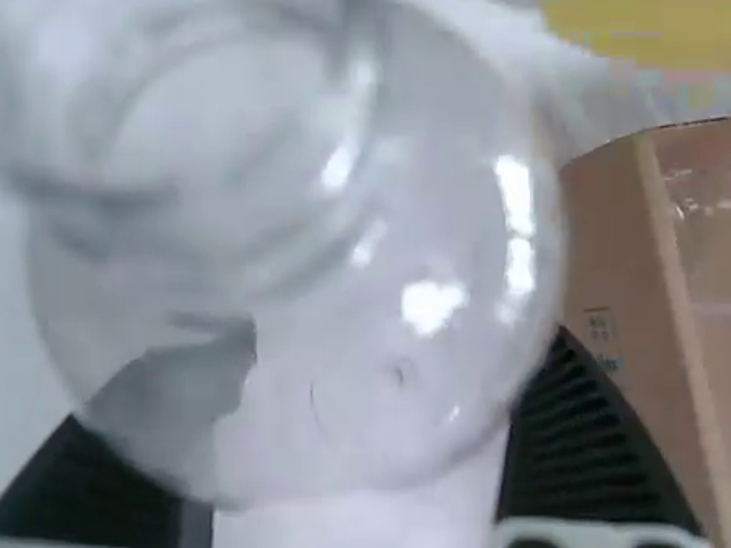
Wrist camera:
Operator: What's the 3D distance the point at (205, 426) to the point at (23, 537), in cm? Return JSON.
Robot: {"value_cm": 3.0}
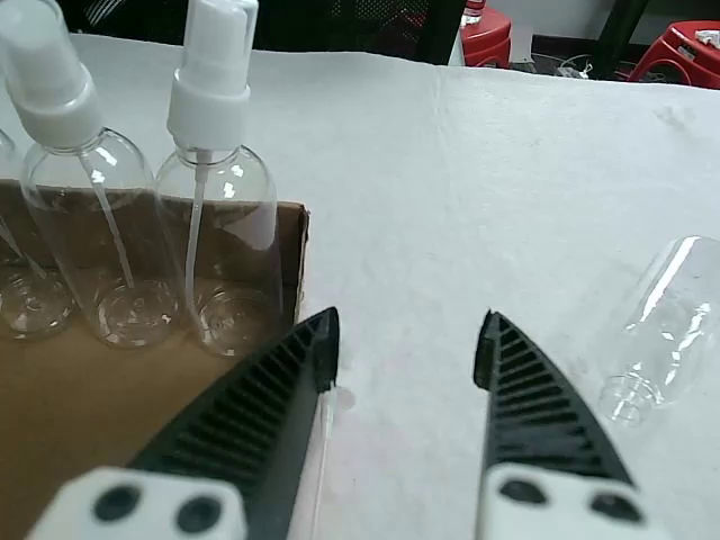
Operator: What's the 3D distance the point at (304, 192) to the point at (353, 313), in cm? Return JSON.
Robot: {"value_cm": 10.1}
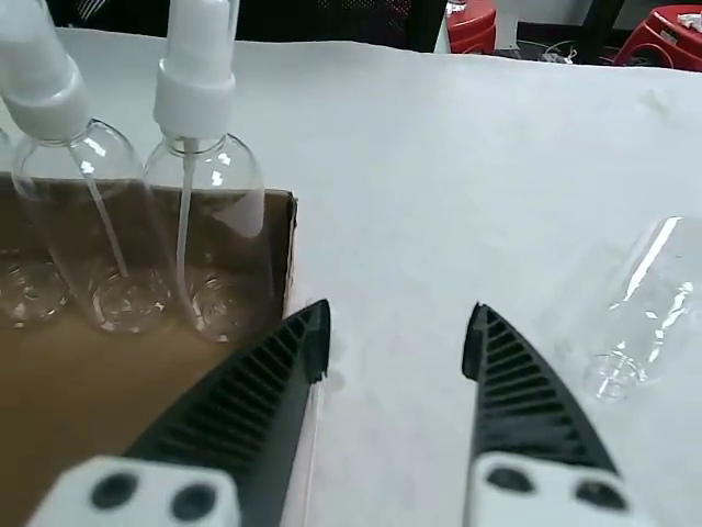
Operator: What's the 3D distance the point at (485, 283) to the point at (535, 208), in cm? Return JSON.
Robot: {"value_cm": 8.6}
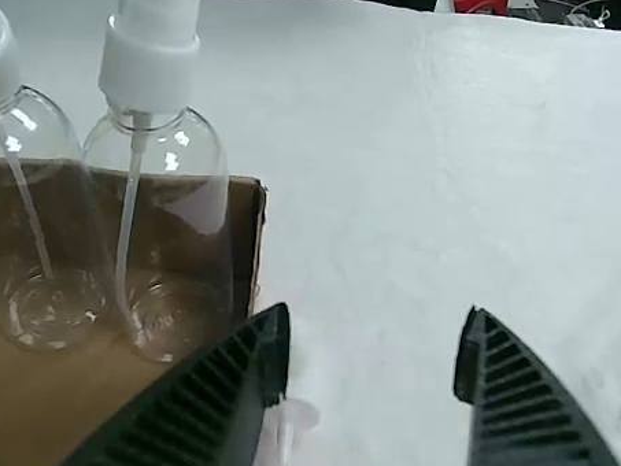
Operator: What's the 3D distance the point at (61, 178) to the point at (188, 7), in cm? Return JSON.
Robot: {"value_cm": 6.4}
